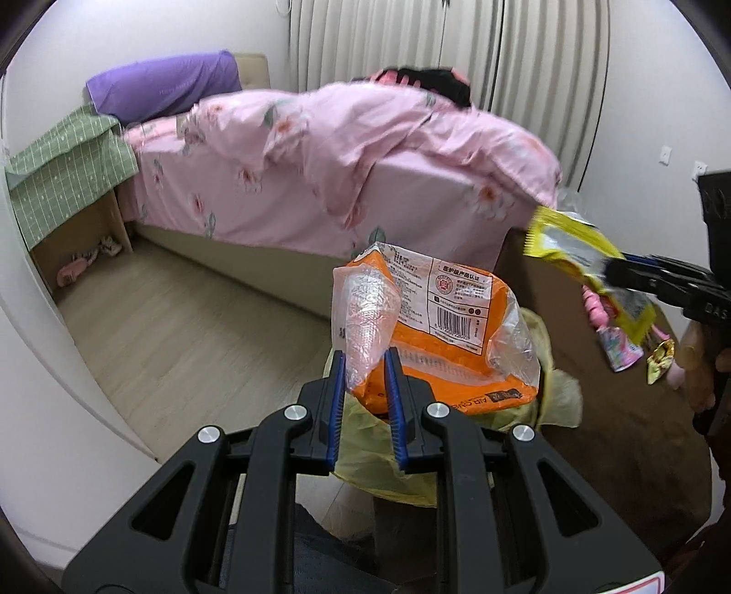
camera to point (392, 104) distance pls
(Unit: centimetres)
Estimated at 54.2 cm.
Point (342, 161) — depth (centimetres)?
Estimated at 51.2 cm.
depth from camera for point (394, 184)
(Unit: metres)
Depth: 0.559 m.
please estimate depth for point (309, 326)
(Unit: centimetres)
Point (309, 326) sits about 92.5 cm away.
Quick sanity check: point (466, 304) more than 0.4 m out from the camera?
nope
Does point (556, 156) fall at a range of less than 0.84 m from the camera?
nope
